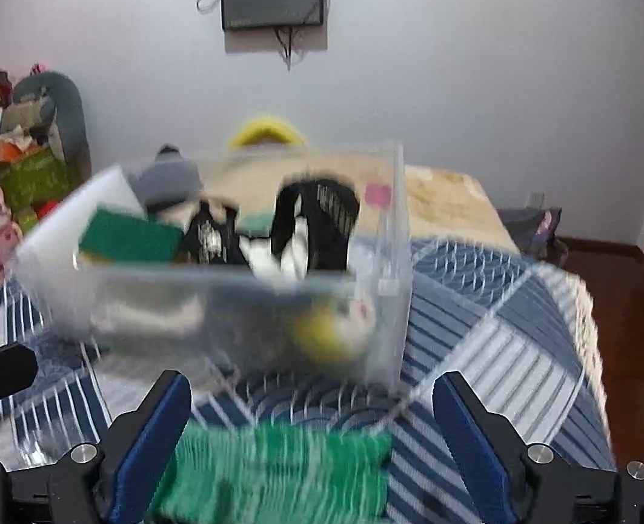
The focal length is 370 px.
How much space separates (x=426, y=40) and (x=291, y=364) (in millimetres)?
1475

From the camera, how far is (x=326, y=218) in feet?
0.572

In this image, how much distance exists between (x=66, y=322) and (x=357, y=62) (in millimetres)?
1424

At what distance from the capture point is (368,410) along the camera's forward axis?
178 millimetres

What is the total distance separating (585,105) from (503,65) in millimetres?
461

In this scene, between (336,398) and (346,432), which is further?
(336,398)

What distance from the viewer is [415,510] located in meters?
0.134

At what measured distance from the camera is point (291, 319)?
6.63 inches

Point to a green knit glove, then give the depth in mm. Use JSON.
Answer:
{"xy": [289, 492], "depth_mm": 132}

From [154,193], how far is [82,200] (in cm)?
8.0

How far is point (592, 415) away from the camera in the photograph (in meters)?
0.159

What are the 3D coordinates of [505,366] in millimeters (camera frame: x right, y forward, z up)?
(103, 185, -56)

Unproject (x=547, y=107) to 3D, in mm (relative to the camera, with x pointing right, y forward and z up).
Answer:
(993, 1331, 692)

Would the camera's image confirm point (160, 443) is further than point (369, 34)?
No

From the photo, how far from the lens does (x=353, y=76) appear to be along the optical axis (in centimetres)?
135.8

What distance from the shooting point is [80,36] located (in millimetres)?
1222

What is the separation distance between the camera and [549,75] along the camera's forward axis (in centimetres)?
125.5

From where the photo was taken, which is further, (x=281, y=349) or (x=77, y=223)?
(x=77, y=223)
